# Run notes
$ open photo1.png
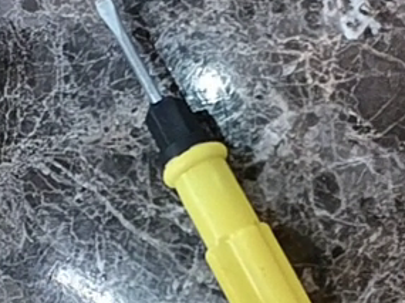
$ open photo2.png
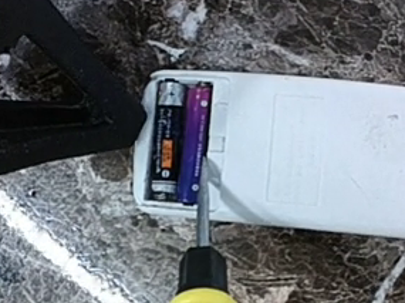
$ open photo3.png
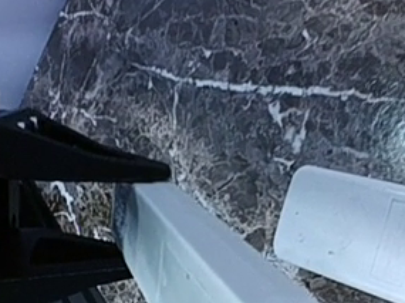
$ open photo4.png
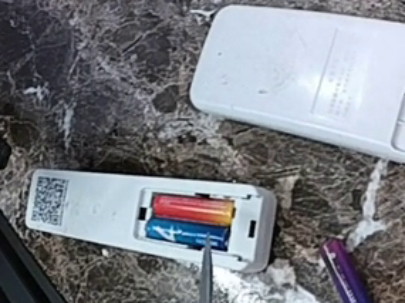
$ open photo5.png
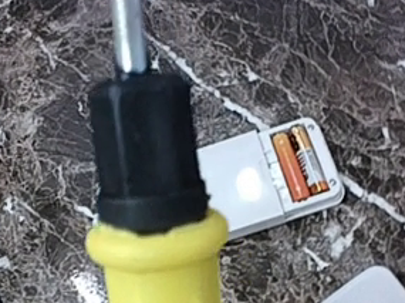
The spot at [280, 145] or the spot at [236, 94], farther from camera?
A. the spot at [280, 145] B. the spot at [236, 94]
B. the spot at [236, 94]
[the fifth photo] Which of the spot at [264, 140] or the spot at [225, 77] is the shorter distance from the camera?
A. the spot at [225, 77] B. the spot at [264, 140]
B. the spot at [264, 140]
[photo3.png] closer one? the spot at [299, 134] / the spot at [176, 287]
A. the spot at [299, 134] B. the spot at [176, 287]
B. the spot at [176, 287]
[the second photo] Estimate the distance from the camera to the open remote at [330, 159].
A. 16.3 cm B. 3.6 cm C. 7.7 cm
A. 16.3 cm
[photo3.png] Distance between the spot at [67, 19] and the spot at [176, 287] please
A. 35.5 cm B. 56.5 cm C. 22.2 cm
B. 56.5 cm
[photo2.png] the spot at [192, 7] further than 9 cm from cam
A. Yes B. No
A. Yes
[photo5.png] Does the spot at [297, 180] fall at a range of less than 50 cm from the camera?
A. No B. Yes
B. Yes
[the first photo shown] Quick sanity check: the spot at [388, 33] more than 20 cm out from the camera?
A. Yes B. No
B. No
